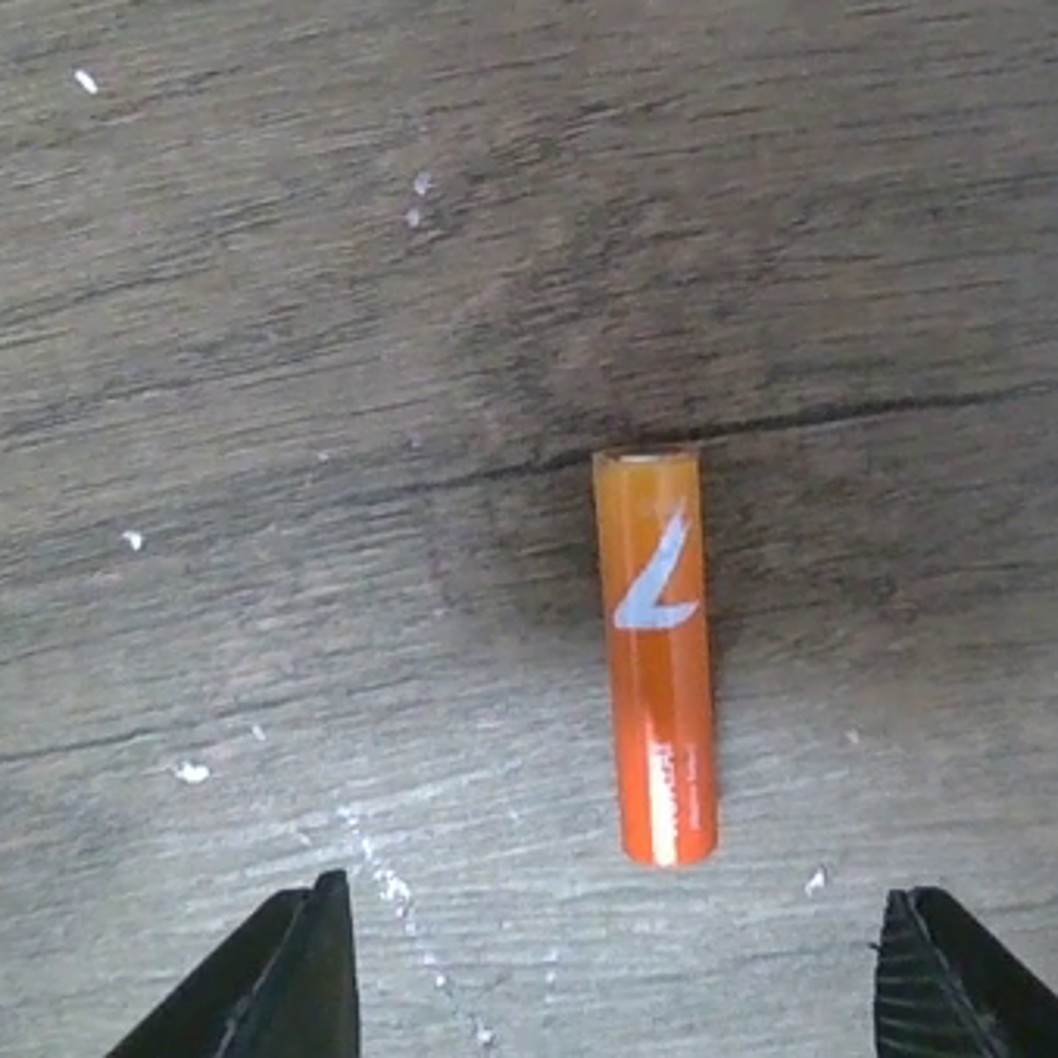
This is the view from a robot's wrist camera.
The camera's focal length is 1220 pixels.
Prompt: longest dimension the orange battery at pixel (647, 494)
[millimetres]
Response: approx. 43 millimetres

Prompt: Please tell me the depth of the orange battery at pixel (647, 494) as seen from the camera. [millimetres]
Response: approx. 118 millimetres

